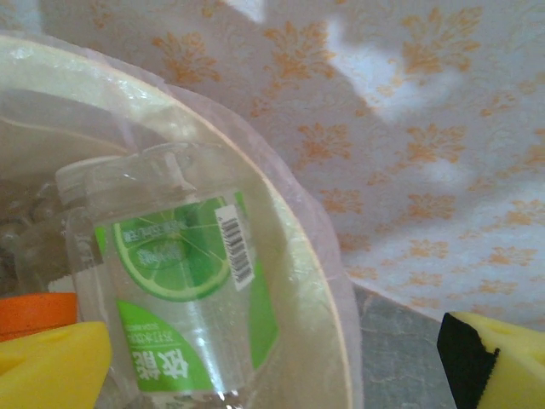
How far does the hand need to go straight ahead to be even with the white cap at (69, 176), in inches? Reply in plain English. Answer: Only counting the approach direction, the white cap at (69, 176) is forward of the fingertip plane by 4 inches.
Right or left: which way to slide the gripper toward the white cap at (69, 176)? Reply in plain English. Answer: To bring the tool in line with the white cap at (69, 176), nudge it left.
